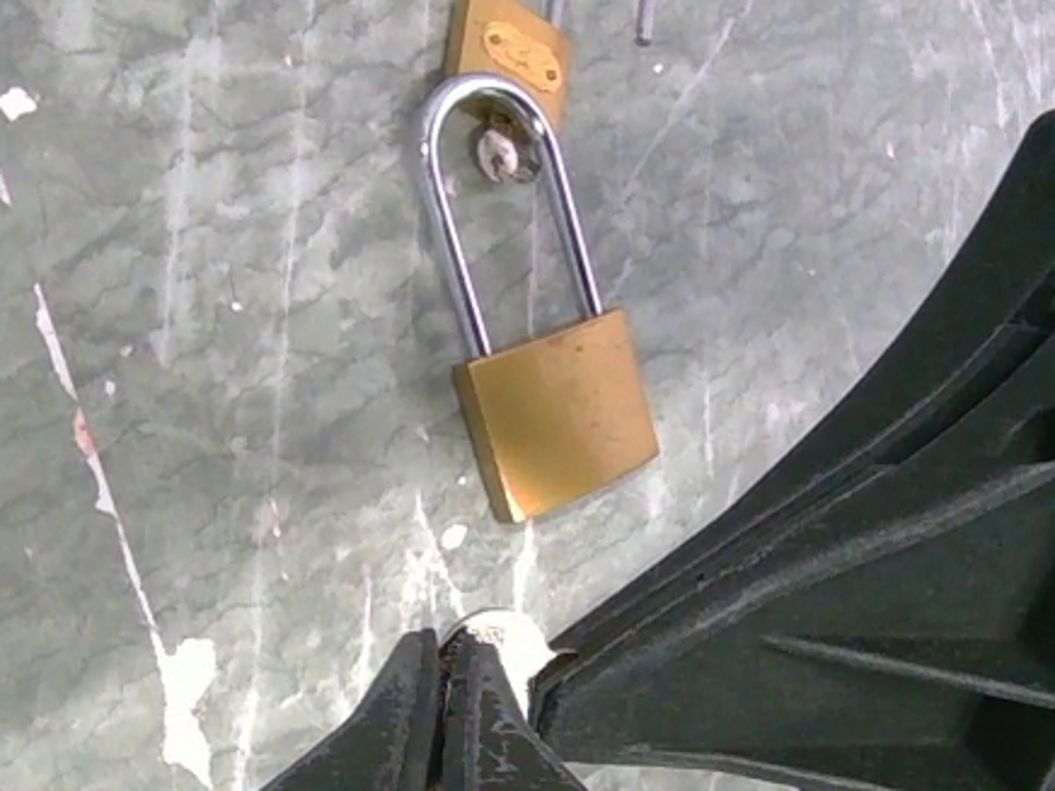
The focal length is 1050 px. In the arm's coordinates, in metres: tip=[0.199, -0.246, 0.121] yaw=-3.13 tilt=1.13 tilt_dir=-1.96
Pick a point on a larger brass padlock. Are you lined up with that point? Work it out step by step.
Larger brass padlock: pixel (557, 412)
Where the gripper would land, going straight down: (162, 647)
Offset right in the image ≈ 0.099 m
Offset up in the image ≈ 0.064 m
Image right, in the arm's axes = (cos(yaw), sin(yaw)) = (cos(-3.13), sin(-3.13)) = (-1.000, -0.012)
Image up, in the arm's axes = (-sin(yaw), cos(yaw)) = (0.012, -1.000)
Move = offset right × image right + offset up × image up = 0.099 × (-1.000, -0.012) + 0.064 × (0.012, -1.000) = (-0.098, -0.065) m
New position = tip + move = (0.199, -0.246) + (-0.098, -0.065) = (0.101, -0.311) m
Length of the move = √((-0.098)² + (-0.065)²) = 0.118 m
Lined up (within 0.02 m)? 0.118 ≥ 0.02, so no
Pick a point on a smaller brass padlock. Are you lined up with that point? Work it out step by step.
Smaller brass padlock: pixel (504, 39)
Where the gripper would land, going straight down: (162, 647)
Offset right in the image ≈ 0.079 m
Offset up in the image ≈ 0.163 m
Image right, in the arm's axes = (cos(yaw), sin(yaw)) = (cos(-3.13), sin(-3.13)) = (-1.000, -0.012)
Image up, in the arm's axes = (-sin(yaw), cos(yaw)) = (0.012, -1.000)
Move = offset right × image right + offset up × image up = 0.079 × (-1.000, -0.012) + 0.163 × (0.012, -1.000) = (-0.077, -0.164) m
New position = tip + move = (0.199, -0.246) + (-0.077, -0.164) = (0.122, -0.410) m
Length of the move = √((-0.077)² + (-0.164)²) = 0.181 m
Lined up (within 0.02 m)? 0.181 ≥ 0.02, so no
